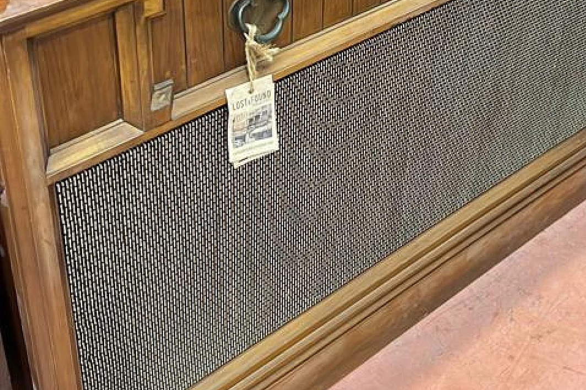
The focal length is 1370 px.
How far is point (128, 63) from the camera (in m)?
1.50
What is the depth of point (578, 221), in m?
2.29
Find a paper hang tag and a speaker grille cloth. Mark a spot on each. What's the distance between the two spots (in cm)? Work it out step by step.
Paper hang tag: pixel (251, 122), depth ~ 164.6 cm
Speaker grille cloth: pixel (338, 172), depth ~ 181.4 cm
Difference in the image plane ~ 13.0 cm
Depth difference = 181.4 - 164.6 = 16.8 cm
Straight-line distance = sqrt(difference in the image plane**2 + depth difference**2) = sqrt(13.0**2 + 16.8**2) = 21.2 cm
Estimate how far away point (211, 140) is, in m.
1.63
